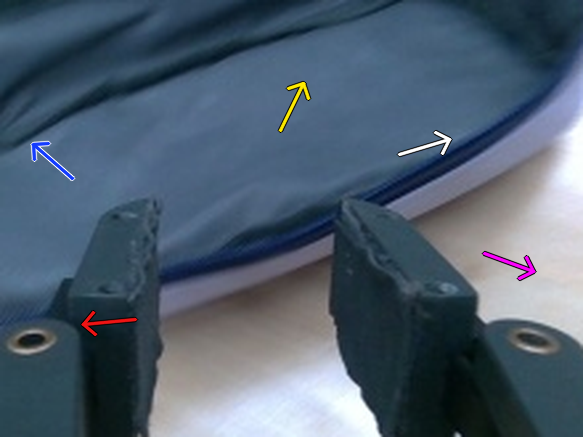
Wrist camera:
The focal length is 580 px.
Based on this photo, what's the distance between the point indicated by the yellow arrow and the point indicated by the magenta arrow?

3.8 in

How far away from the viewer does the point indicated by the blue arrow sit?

7.6 in

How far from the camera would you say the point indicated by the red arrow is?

2.8 in

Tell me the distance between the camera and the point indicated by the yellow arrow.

8.3 in

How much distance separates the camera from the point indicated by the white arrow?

7.6 in

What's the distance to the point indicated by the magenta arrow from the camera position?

6.7 in

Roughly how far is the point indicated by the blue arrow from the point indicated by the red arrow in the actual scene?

5.7 in

